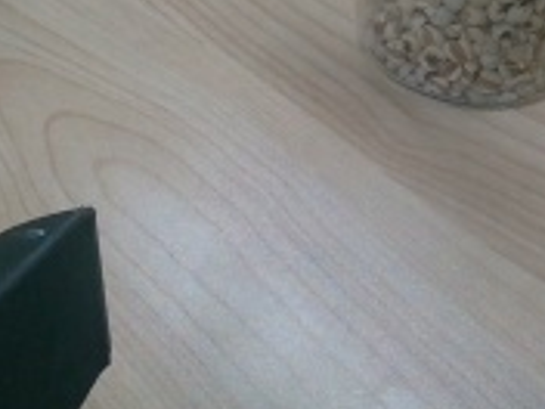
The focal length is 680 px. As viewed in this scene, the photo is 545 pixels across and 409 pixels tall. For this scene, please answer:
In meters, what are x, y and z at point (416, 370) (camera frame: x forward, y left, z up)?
(0.150, -0.033, -0.037)

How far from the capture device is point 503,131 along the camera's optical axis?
7.67 inches

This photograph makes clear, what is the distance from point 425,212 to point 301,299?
42 millimetres

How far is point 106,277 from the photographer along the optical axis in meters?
0.175

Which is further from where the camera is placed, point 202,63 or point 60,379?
point 202,63

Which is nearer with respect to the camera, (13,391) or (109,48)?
(13,391)

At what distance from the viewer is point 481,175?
0.607 ft

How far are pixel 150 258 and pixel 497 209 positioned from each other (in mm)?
92

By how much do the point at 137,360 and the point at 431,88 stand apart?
0.377 ft

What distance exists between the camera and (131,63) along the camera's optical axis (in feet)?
0.756

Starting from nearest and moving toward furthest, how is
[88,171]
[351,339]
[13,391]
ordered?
[13,391] → [351,339] → [88,171]

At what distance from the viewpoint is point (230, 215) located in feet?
0.605

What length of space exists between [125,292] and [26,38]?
119 mm

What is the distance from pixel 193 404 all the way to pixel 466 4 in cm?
12.2

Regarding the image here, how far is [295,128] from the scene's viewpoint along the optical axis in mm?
203

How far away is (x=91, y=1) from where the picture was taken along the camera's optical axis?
0.844 feet

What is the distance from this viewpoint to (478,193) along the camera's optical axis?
0.593 ft

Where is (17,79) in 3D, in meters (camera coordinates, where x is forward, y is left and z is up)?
(0.230, 0.083, 0.041)

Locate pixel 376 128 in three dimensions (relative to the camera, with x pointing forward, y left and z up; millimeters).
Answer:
(200, -32, 23)

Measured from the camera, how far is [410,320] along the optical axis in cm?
15.8

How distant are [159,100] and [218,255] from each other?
6.5 centimetres

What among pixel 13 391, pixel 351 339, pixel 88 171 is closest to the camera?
pixel 13 391
